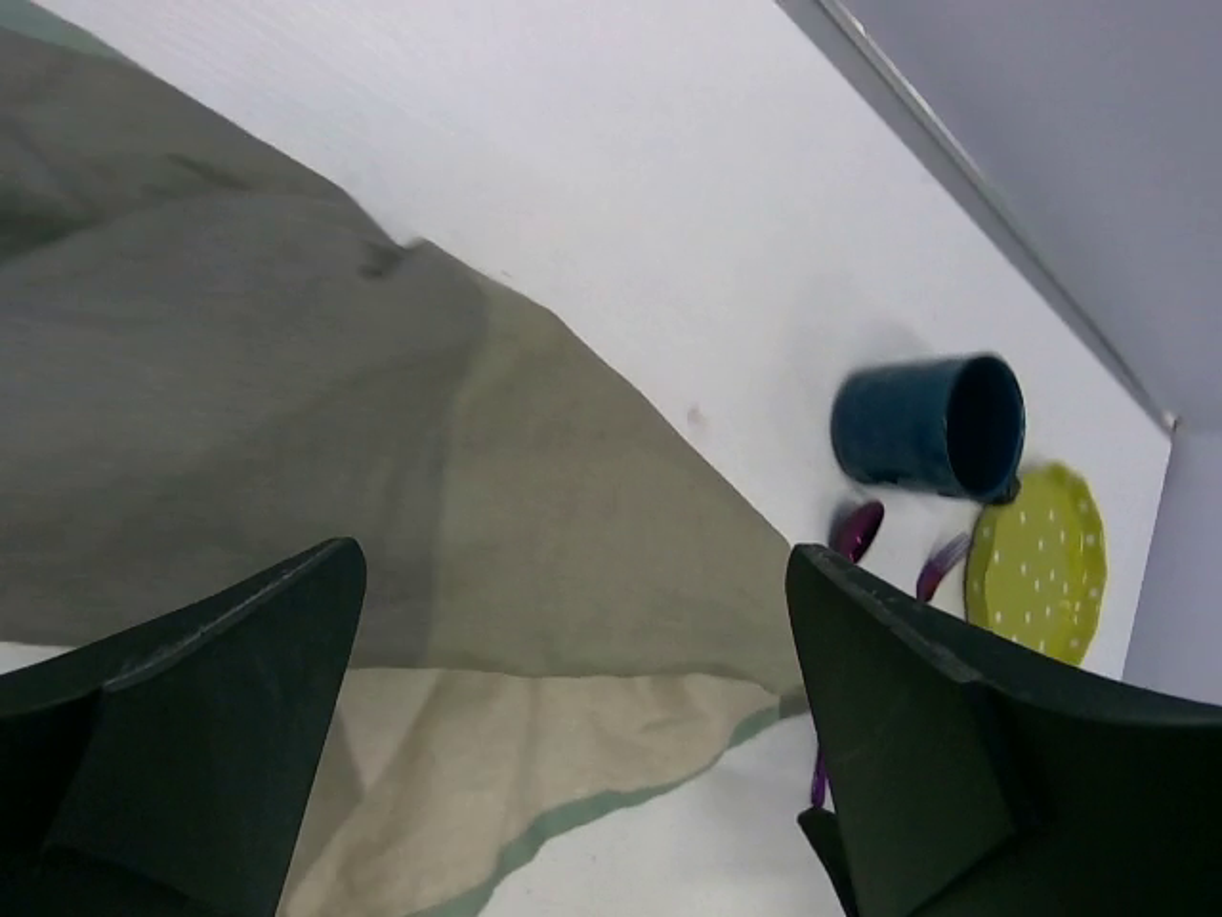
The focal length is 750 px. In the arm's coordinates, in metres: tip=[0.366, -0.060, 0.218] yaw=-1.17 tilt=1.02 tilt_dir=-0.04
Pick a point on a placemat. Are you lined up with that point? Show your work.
Placemat: at (384, 442)
Where the gripper would land if lowered straight down: (361, 515)
Error right in the picture ≈ 0.009 m
Error up in the picture ≈ 0.026 m
Picture right, in the arm's axes = (cos(yaw), sin(yaw)) = (cos(-1.17), sin(-1.17)) = (0.390, -0.921)
Picture up, in the arm's axes = (-sin(yaw), cos(yaw)) = (0.921, 0.390)
Move = error right × picture right + error up × picture up = 0.009 × (0.390, -0.921) + 0.026 × (0.921, 0.390) = (0.027, 0.002) m
Goal = tip + move = (0.366, -0.060) + (0.027, 0.002) = (0.393, -0.058) m
Distance to move = √(0.027² + 0.002²) = 0.027 m
Lined up (within 0.02 m)? 0.027 ≥ 0.02, so no
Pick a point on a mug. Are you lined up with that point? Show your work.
Mug: at (930, 425)
Where the gripper would land if lowered straight down: (361, 515)
Error right in the picture ≈ 0.317 m
Error up in the picture ≈ 0.043 m
Picture right, in the arm's axes = (cos(yaw), sin(yaw)) = (cos(-1.17), sin(-1.17)) = (0.390, -0.921)
Picture up, in the arm's axes = (-sin(yaw), cos(yaw)) = (0.921, 0.390)
Move = error right × picture right + error up × picture up = 0.317 × (0.390, -0.921) + 0.043 × (0.921, 0.390) = (0.163, -0.275) m
Goal = tip + move = (0.366, -0.060) + (0.163, -0.275) = (0.529, -0.335) m
Distance to move = √(0.163² + (-0.275)²) = 0.320 m
Lined up (within 0.02 m)? 0.320 ≥ 0.02, so no
